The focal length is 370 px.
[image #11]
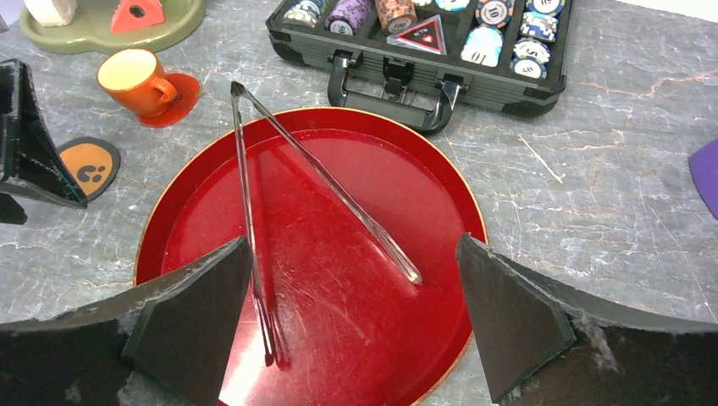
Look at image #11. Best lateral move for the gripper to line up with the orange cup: left.
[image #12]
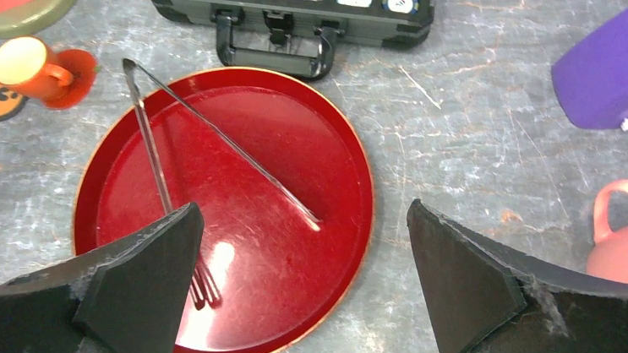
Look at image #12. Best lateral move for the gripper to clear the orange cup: right.
